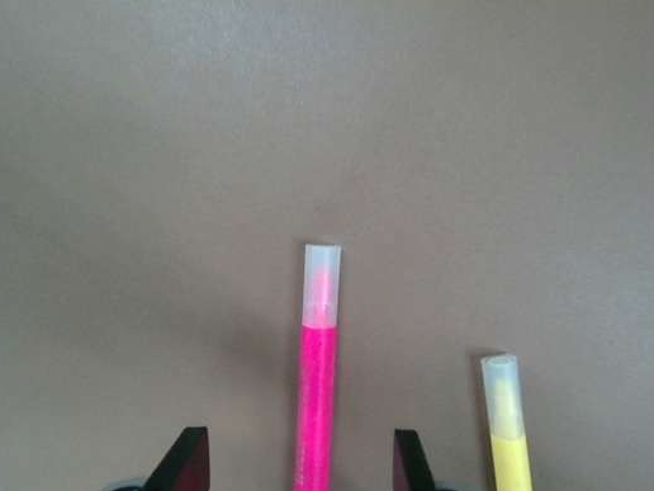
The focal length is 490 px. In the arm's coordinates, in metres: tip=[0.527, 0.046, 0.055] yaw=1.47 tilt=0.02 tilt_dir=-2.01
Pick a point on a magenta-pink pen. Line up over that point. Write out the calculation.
Magenta-pink pen: at (321, 292)
Where the gripper would land: (313, 400)
Gap right in the picture ≈ 0.004 m
Gap up in the picture ≈ 0.047 m
Picture right, in the arm's axes = (cos(yaw), sin(yaw)) = (cos(1.47), sin(1.47)) = (0.101, 0.995)
Picture up, in the arm's axes = (-sin(yaw), cos(yaw)) = (-0.995, 0.101)
Move = gap right × picture right + gap up × picture up = 0.004 × (0.101, 0.995) + 0.047 × (-0.995, 0.101) = (-0.046, 0.009) m
New position = tip + move = (0.527, 0.046) + (-0.046, 0.009) = (0.481, 0.055) m
Distance to move = √((-0.046)² + 0.009²) = 0.047 m
Already lined up (within 0.02 m)? 0.047 ≥ 0.02, so no
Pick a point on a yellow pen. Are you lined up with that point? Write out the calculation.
Yellow pen: at (501, 372)
Where the gripper would land: (313, 400)
Gap right in the picture ≈ 0.082 m
Gap up in the picture ≈ 0.011 m
Picture right, in the arm's axes = (cos(yaw), sin(yaw)) = (cos(1.47), sin(1.47)) = (0.101, 0.995)
Picture up, in the arm's axes = (-sin(yaw), cos(yaw)) = (-0.995, 0.101)
Move = gap right × picture right + gap up × picture up = 0.082 × (0.101, 0.995) + 0.011 × (-0.995, 0.101) = (-0.003, 0.083) m
New position = tip + move = (0.527, 0.046) + (-0.003, 0.083) = (0.524, 0.129) m
Distance to move = √((-0.003)² + 0.083²) = 0.083 m
Lined up (within 0.02 m)? 0.083 ≥ 0.02, so no
